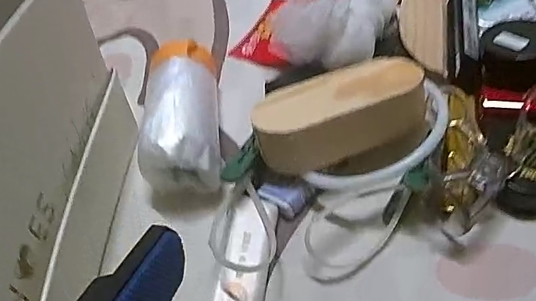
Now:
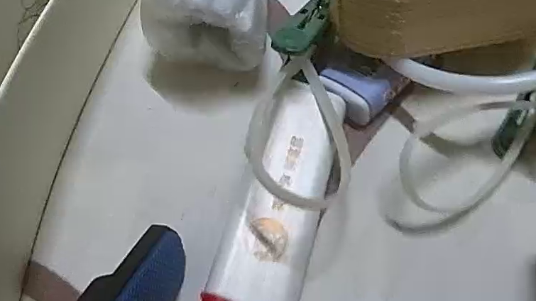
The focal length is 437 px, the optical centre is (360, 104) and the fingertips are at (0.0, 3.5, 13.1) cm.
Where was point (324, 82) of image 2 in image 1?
[261, 194]
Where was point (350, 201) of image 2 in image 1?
[285, 268]
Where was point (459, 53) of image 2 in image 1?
[352, 157]
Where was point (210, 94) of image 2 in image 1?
[191, 210]
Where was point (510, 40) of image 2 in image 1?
[386, 141]
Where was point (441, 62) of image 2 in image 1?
[344, 165]
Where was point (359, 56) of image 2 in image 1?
[282, 173]
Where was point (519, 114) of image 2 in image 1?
[399, 193]
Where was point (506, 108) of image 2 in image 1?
[387, 191]
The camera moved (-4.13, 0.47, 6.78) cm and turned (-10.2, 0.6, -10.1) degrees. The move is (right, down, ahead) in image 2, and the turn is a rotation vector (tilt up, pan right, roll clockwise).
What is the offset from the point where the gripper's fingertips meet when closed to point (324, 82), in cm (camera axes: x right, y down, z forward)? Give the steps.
Same point in image 1: (261, 194)
Lens distortion: too large to triangulate
Depth by eye ≈ 13.7 cm
Right of the camera = (x − centre x) × depth / focal length = (324 − 360) × 13.7 / 437 = -1.1 cm
Down from the camera = (y − centre y) × depth / focal length = (82 − 104) × 13.7 / 437 = -0.7 cm
Offset = (right, down, depth) − fingertips = (-1.1, -0.7, 13.7) − (0.0, 3.5, 13.1) = (-1.1, -4.2, 0.6) cm
Between the fingers? no
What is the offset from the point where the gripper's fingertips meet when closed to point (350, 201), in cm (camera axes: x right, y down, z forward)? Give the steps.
Same point in image 1: (285, 268)
Lens distortion: too large to triangulate
Depth by eye ≈ 12.3 cm
Right of the camera = (x − centre x) × depth / focal length = (350 − 360) × 12.3 / 437 = -0.3 cm
Down from the camera = (y − centre y) × depth / focal length = (201 − 104) × 12.3 / 437 = 2.7 cm
Offset = (right, down, depth) − fingertips = (-0.3, 2.7, 12.3) − (0.0, 3.5, 13.1) = (-0.3, -0.8, -0.8) cm
Between the fingers? yes
